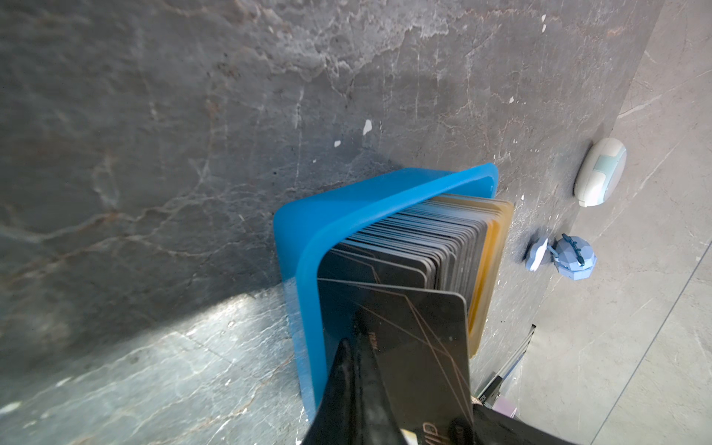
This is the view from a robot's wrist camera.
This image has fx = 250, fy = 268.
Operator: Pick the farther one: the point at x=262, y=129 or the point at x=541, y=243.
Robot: point at x=541, y=243
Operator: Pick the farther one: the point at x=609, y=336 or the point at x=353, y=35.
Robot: point at x=609, y=336
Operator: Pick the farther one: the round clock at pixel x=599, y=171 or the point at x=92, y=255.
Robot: round clock at pixel x=599, y=171
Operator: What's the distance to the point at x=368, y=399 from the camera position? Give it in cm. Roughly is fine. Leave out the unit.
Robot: 7
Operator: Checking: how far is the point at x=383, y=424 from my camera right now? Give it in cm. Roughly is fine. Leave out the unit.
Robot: 6
